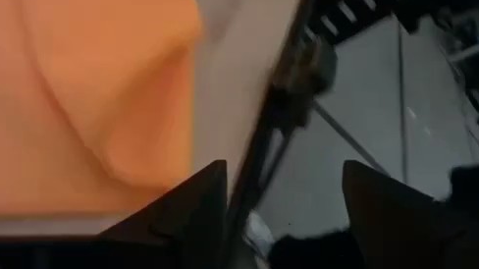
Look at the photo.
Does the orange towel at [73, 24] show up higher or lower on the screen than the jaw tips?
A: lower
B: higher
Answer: B
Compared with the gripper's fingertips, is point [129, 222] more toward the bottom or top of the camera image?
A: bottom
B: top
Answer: A
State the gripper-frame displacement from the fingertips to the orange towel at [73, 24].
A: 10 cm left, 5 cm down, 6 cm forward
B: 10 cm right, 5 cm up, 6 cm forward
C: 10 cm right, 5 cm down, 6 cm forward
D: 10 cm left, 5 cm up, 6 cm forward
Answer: D
